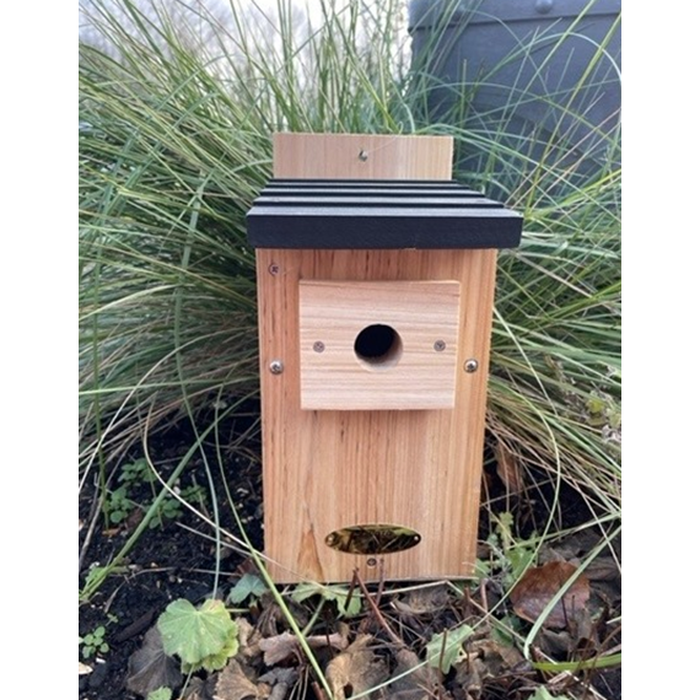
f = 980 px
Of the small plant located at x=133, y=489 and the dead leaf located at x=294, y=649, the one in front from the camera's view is the dead leaf.
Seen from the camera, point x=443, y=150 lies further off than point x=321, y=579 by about 0.104m.
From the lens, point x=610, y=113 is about 0.862m away.
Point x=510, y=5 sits 0.870m from the camera.
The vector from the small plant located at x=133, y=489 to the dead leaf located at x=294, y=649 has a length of 0.213m.
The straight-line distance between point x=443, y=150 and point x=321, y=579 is 0.334m.
